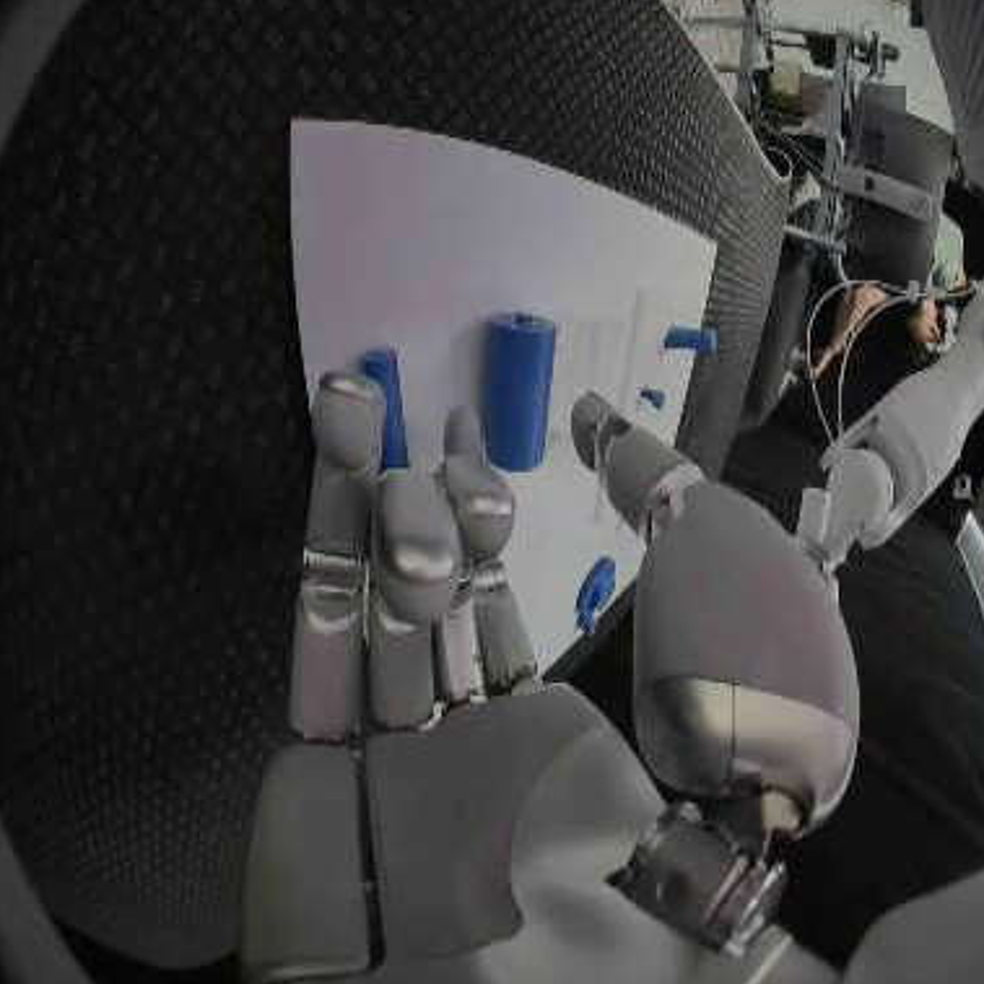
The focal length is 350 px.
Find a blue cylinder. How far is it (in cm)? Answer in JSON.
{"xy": [520, 351], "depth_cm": 15.1}
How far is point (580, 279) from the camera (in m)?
0.198
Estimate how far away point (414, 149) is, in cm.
10.7
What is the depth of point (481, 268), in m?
0.151
